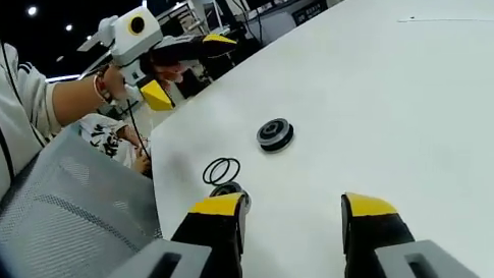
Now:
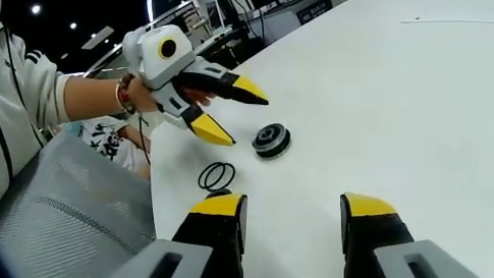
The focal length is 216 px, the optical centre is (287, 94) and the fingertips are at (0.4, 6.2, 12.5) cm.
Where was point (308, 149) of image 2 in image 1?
[309, 145]
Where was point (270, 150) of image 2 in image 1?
[274, 144]
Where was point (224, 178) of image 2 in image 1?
[229, 173]
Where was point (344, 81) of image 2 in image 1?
[343, 78]
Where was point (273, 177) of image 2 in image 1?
[276, 172]
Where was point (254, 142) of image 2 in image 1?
[258, 135]
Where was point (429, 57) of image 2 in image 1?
[424, 54]
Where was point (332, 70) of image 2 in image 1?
[331, 68]
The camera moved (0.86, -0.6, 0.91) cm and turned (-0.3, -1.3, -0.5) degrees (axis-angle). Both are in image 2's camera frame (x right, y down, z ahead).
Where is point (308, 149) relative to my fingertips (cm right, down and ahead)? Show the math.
Same point in image 1: (309, 145)
Lens distortion: small
Without the rotation = (309, 145) rotated by (0.3, 1.3, 0.5) degrees = (313, 144)
Parallax in x = 313 - 308 = 5 px, too small to triangulate
Depth ≈ 22.1 cm
Right of the camera = (x - centre x) · depth / focal length = (308 - 287) · 22.1 / 216 = 2.1 cm
Down from the camera = (y - centre y) · depth / focal length = (149 - 94) · 22.1 / 216 = 5.6 cm
From the fingertips = (right, down, depth) - fingertips = (2.1, 5.6, 22.1) - (0.4, 6.2, 12.5) = (1.7, -0.6, 9.6) cm
Would closing now pinch that exact spot? no
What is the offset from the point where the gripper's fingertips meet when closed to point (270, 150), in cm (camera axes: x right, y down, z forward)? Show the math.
Same point in image 1: (274, 144)
Lens distortion: small
Without the rotation = (274, 144) rotated by (0.3, 1.3, 0.5) degrees = (278, 143)
Parallax in x = 278 - 270 = 8 px, too small to triangulate
Depth ≈ 22.5 cm
Right of the camera = (x - centre x) · depth / focal length = (270 - 287) · 22.5 / 216 = -1.8 cm
Down from the camera = (y - centre y) · depth / focal length = (150 - 94) · 22.5 / 216 = 5.8 cm
From the fingertips = (right, down, depth) - fingertips = (-1.8, 5.8, 22.5) - (0.4, 6.2, 12.5) = (-2.2, -0.4, 10.0) cm
Would closing now pinch that exact spot? no
